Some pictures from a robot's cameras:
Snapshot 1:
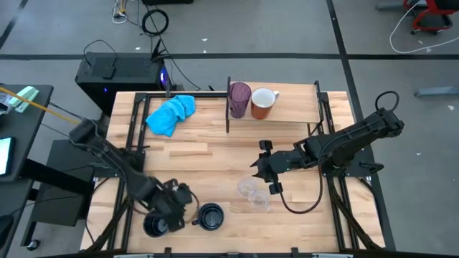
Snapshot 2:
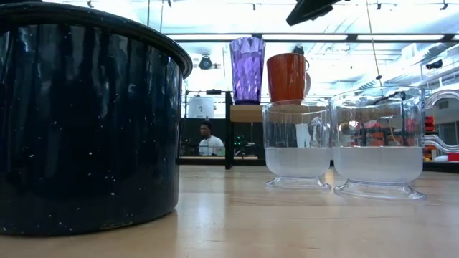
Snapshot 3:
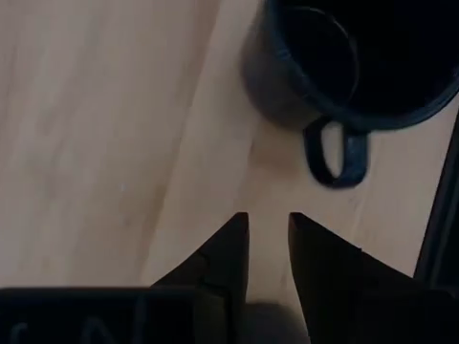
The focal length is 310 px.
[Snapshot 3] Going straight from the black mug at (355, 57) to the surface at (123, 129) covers 7 inches.
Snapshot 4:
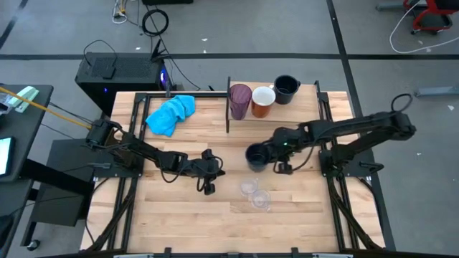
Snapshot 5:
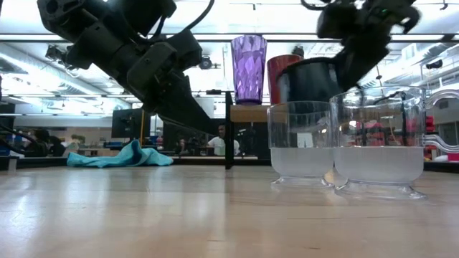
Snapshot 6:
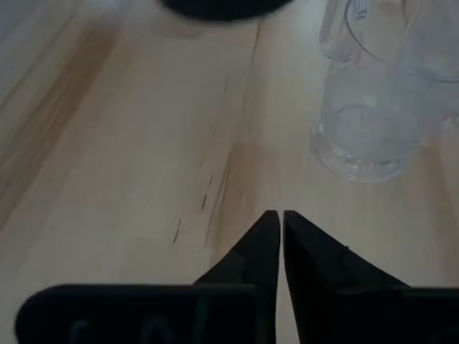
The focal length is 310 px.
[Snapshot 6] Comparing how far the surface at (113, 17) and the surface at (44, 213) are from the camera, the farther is the surface at (113, 17).
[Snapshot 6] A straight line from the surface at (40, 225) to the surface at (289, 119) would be 6 inches long.
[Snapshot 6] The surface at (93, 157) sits 8 inches from the camera.
